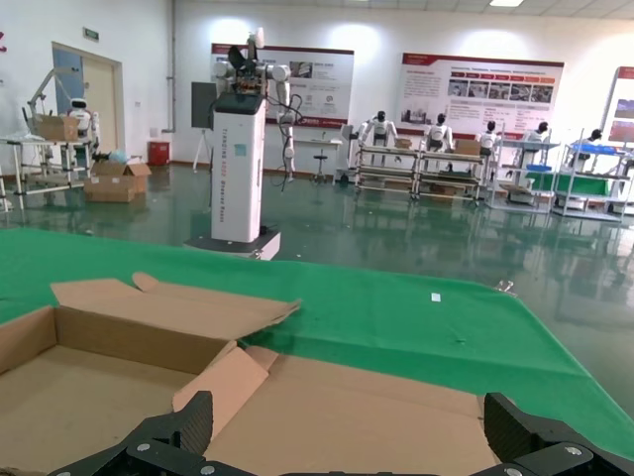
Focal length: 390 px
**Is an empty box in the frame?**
Yes

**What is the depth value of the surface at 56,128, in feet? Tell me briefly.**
About 15.0 ft.

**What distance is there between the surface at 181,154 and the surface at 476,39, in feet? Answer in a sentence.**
That's roughly 17.5 ft.

